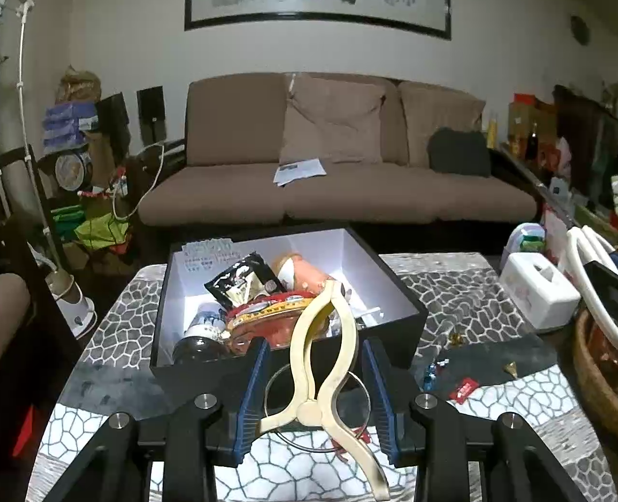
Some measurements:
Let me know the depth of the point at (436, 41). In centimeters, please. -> approximately 149.2 centimeters
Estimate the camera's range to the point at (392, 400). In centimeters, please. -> approximately 7.4 centimeters
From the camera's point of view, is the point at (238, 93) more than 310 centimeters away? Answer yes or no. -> no
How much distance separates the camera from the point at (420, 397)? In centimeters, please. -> approximately 7.1 centimeters
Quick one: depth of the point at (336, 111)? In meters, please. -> approximately 1.416 meters
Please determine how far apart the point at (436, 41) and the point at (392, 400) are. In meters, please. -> approximately 2.201 meters
